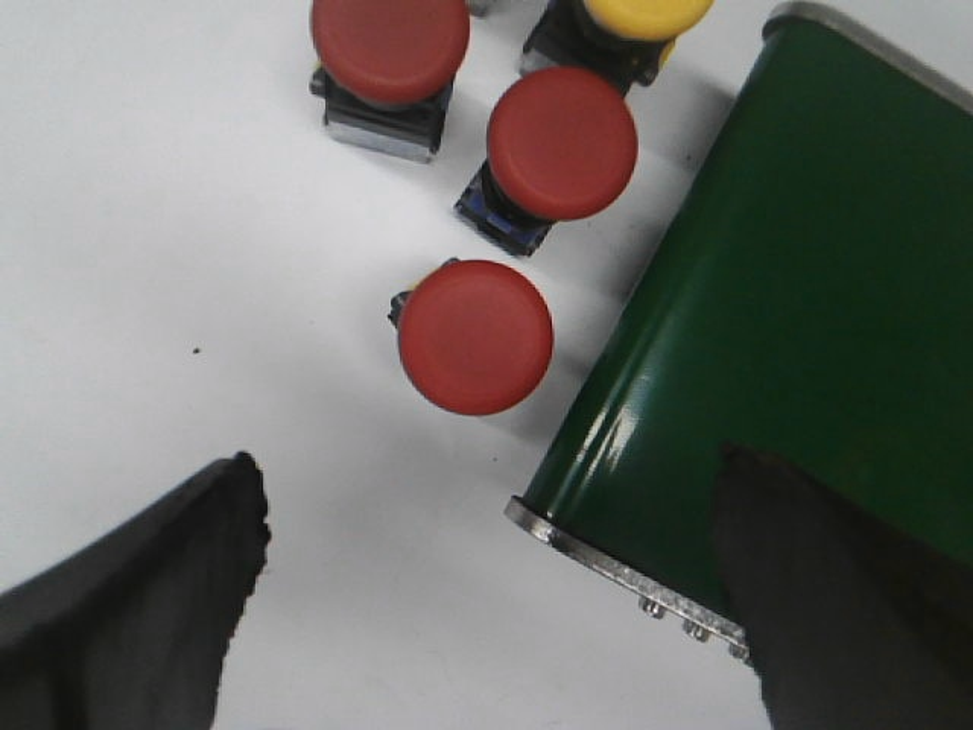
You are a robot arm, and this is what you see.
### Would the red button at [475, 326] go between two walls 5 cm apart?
yep

